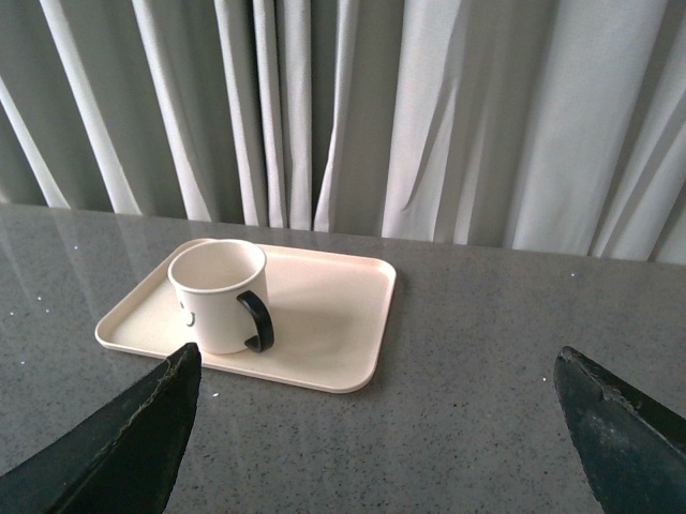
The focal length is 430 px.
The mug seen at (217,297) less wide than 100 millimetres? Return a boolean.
true
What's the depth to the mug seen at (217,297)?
about 38.3 centimetres
